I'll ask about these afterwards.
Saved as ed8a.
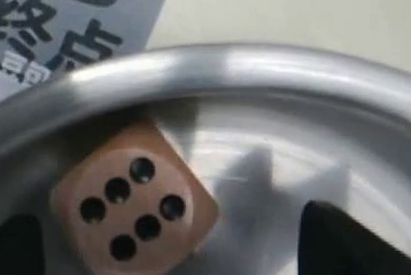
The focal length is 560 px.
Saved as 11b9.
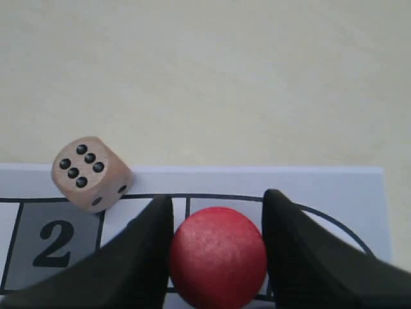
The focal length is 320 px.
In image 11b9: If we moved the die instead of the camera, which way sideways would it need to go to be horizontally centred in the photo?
right
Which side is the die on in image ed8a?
left
